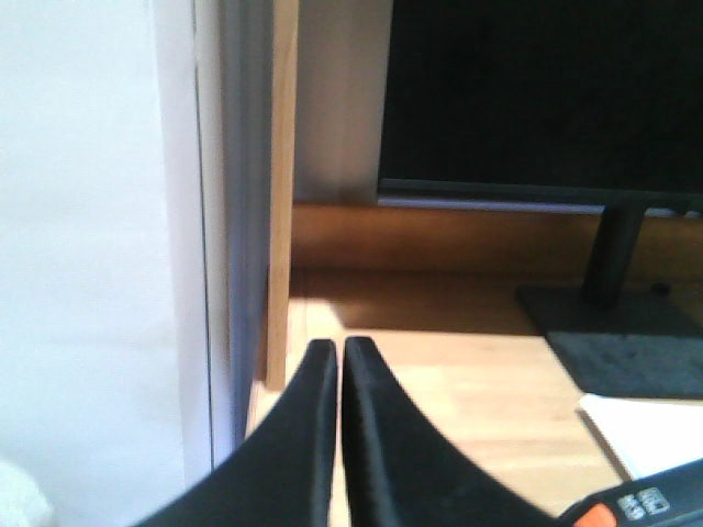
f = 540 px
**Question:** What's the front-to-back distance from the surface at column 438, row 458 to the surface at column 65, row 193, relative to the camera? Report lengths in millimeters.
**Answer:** 273

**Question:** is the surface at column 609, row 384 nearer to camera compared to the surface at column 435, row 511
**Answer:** Nope

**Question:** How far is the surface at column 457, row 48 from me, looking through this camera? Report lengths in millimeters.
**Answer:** 394

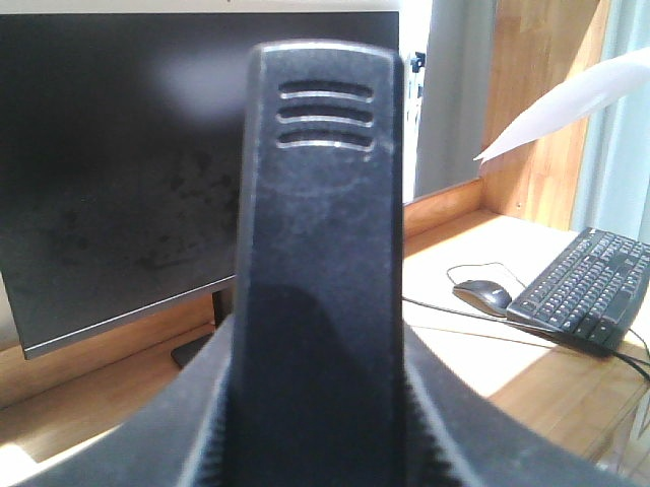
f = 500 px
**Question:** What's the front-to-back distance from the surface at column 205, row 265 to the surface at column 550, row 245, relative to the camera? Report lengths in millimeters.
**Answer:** 473

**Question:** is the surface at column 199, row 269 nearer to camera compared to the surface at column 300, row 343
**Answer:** Nope

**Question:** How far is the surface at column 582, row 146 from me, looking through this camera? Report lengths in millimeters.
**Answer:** 1047

